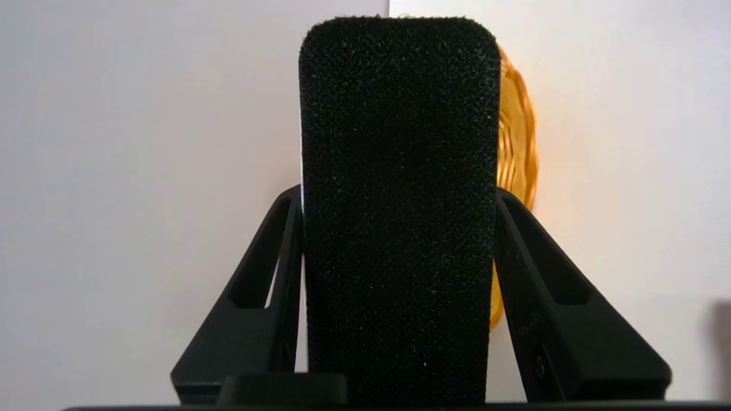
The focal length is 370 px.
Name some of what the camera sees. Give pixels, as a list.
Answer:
- basket [516,149]
- slab [400,216]

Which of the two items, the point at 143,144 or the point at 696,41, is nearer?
the point at 696,41

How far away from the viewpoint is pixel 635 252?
7.29 inches

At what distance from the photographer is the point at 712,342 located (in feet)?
0.54

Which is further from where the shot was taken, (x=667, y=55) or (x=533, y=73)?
(x=533, y=73)

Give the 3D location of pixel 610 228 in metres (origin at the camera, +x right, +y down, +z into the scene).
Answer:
(0.130, 0.011, 0.193)

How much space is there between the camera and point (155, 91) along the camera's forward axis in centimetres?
33.0

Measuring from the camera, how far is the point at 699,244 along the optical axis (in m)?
0.17

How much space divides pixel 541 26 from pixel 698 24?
7.6cm

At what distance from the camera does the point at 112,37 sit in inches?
13.05

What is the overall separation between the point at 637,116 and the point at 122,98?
1.284 ft

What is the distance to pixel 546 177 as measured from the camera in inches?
8.54

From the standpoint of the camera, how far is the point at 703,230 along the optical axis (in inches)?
6.60

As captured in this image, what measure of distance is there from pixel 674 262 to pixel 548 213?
0.203 ft

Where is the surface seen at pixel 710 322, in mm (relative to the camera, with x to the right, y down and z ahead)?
(156, 52, 165)

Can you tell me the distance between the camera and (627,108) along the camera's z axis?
0.19m

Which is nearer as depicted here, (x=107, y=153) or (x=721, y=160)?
(x=721, y=160)
